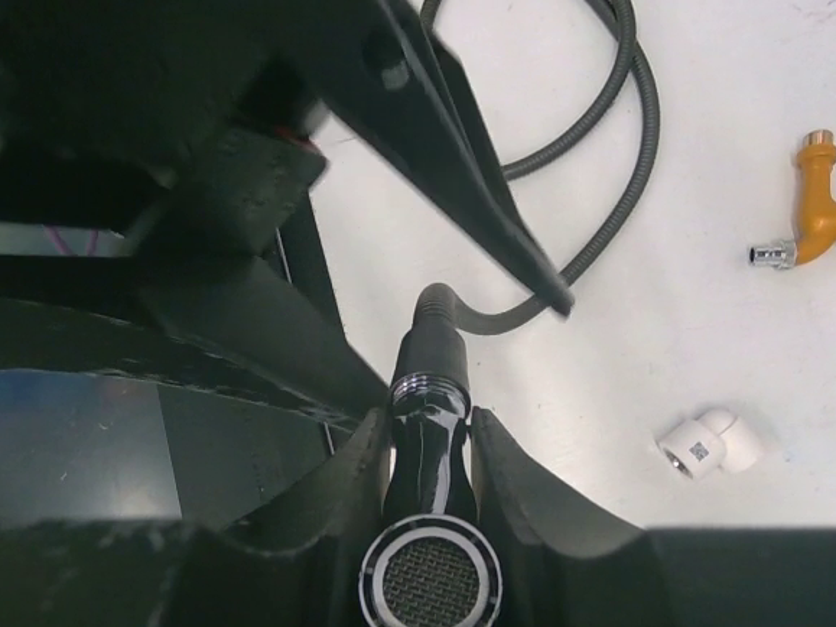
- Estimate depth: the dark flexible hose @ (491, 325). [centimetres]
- 45.3cm
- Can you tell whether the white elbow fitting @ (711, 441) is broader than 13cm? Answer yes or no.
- no
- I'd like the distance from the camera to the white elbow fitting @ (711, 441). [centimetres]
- 39.3cm
